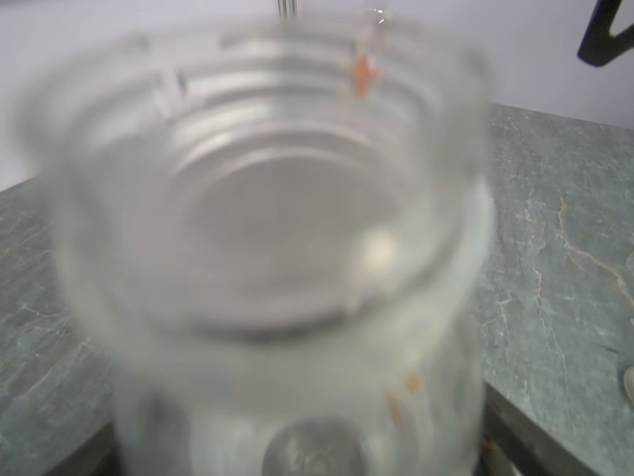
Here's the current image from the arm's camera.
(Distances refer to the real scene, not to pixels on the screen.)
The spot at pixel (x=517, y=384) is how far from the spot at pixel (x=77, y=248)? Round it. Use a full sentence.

Going straight from the spot at pixel (x=77, y=248) to the spot at pixel (x=517, y=384) covers 0.38 m.

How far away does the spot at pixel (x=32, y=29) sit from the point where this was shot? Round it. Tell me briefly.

The spot at pixel (x=32, y=29) sits 0.34 m from the camera.

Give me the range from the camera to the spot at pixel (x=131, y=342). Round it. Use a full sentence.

Measured from the camera, the spot at pixel (x=131, y=342) is 0.20 m away.

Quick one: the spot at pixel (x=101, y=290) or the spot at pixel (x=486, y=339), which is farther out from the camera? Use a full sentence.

Depth comparison of the spot at pixel (x=486, y=339) and the spot at pixel (x=101, y=290): the farther is the spot at pixel (x=101, y=290).

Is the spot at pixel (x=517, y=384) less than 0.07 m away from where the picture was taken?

no

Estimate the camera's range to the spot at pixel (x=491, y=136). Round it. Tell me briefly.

The depth of the spot at pixel (x=491, y=136) is 0.40 m.

